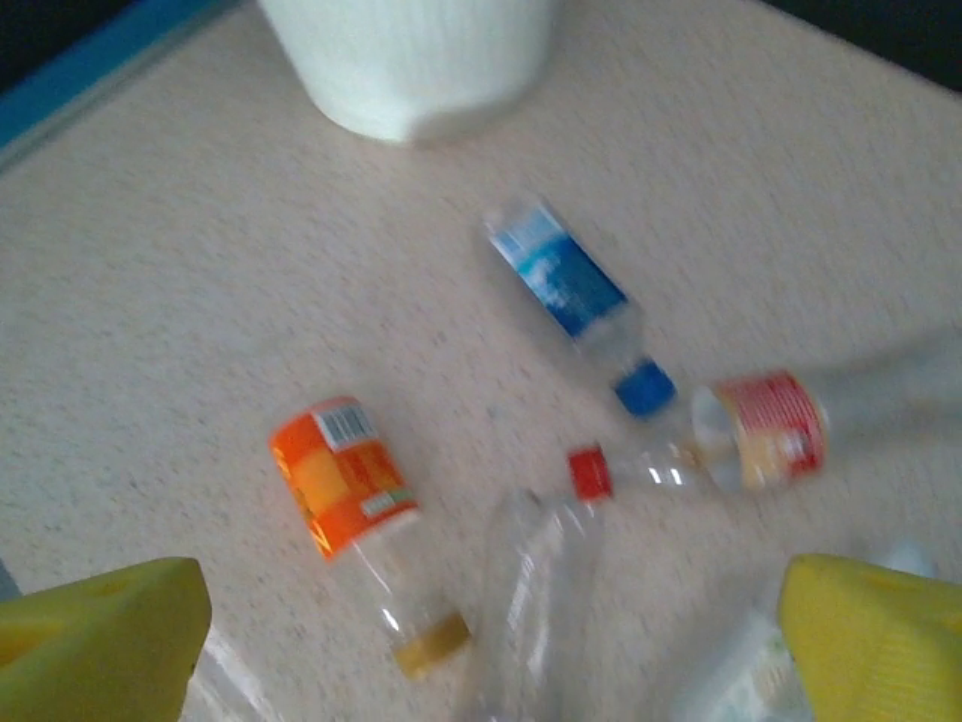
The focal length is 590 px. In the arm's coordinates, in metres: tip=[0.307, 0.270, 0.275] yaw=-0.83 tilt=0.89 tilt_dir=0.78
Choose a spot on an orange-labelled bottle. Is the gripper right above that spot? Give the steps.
Orange-labelled bottle: at (338, 474)
Where the gripper would land: (518, 621)
Error right in the picture ≈ -0.091 m
Error up in the picture ≈ 0.071 m
Picture right, in the arm's axes = (cos(yaw), sin(yaw)) = (cos(-0.83), sin(-0.83)) = (0.675, -0.738)
Picture up, in the arm's axes = (-sin(yaw), cos(yaw)) = (0.738, 0.675)
Move = error right × picture right + error up × picture up = -0.091 × (0.675, -0.738) + 0.071 × (0.738, 0.675) = (-0.009, 0.115) m
New position = tip + move = (0.307, 0.270) + (-0.009, 0.115) = (0.298, 0.385) m
Distance to move = √((-0.009)² + 0.115²) = 0.115 m
Lined up (within 0.02 m)? 0.115 ≥ 0.02, so no
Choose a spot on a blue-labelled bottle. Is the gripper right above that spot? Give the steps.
Blue-labelled bottle: at (559, 283)
Where the gripper would land: (518, 621)
Error right in the picture ≈ 0.031 m
Error up in the picture ≈ 0.182 m
Picture right, in the arm's axes = (cos(yaw), sin(yaw)) = (cos(-0.83), sin(-0.83)) = (0.675, -0.738)
Picture up, in the arm's axes = (-sin(yaw), cos(yaw)) = (0.738, 0.675)
Move = error right × picture right + error up × picture up = 0.031 × (0.675, -0.738) + 0.182 × (0.738, 0.675) = (0.155, 0.100) m
New position = tip + move = (0.307, 0.270) + (0.155, 0.100) = (0.462, 0.370) m
Distance to move = √(0.155² + 0.100²) = 0.184 m
Lined up (within 0.02 m)? 0.184 ≥ 0.02, so no
